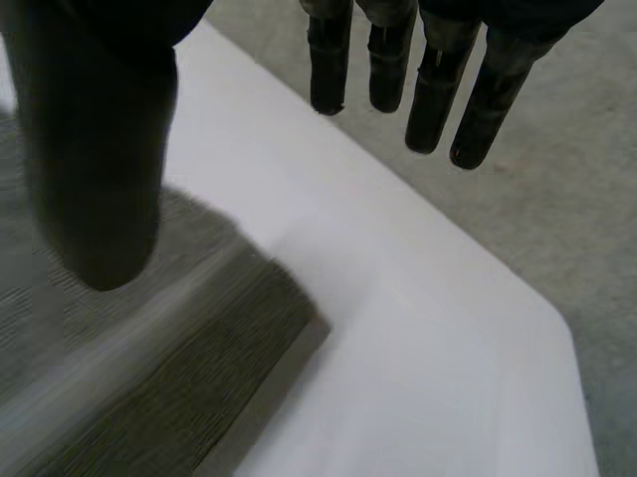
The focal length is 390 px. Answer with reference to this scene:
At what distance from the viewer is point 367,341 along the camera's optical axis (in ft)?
1.086

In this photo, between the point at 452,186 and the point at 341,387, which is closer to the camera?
the point at 341,387

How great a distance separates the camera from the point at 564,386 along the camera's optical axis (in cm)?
46.1

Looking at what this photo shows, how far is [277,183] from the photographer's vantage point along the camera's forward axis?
0.458 metres

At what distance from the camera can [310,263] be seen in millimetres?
381

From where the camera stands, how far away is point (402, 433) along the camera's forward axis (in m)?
0.282

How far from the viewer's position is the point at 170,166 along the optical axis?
0.393m

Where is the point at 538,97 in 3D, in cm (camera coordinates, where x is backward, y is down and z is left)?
(-51.8, -18.3, -29.8)

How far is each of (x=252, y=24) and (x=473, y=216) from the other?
0.477 metres

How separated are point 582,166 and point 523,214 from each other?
3.87 inches

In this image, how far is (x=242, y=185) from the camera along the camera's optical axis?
426 mm

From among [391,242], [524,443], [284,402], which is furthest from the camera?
[391,242]

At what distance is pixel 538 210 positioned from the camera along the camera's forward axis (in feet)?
1.873

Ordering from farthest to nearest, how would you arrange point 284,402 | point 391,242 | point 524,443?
point 391,242 → point 524,443 → point 284,402

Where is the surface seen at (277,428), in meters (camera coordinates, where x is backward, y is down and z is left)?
(-0.241, 0.120, 0.023)

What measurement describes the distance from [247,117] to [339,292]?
11.46 inches

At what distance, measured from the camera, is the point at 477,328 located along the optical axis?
1.446 feet

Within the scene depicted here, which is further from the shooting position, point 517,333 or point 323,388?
point 517,333

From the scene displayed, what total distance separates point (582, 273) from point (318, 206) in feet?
1.383

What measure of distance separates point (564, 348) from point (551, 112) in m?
0.319

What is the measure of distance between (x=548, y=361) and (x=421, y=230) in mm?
225

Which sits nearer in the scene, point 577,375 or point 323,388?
point 323,388

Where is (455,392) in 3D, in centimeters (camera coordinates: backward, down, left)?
(-34.6, 13.9, -12.4)
